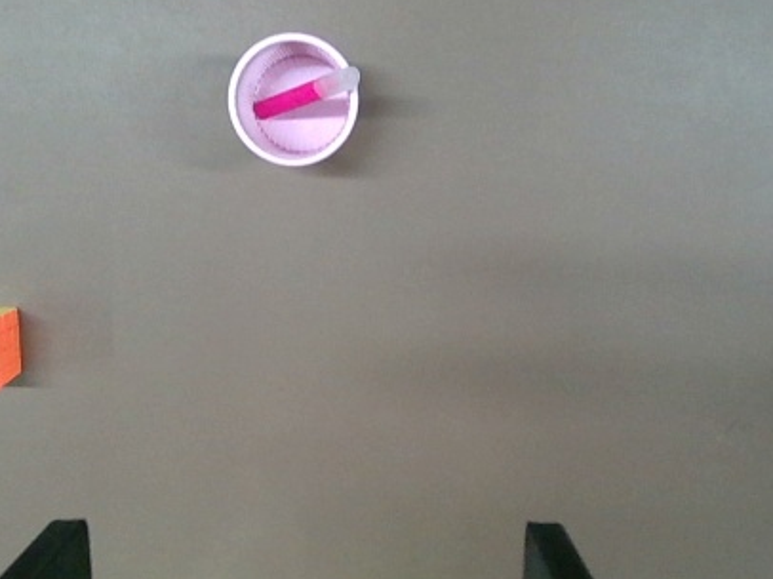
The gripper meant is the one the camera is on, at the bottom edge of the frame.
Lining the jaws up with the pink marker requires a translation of 0.1 centimetres right and 17.5 centimetres up.
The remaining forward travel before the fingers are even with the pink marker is 36.5 centimetres.
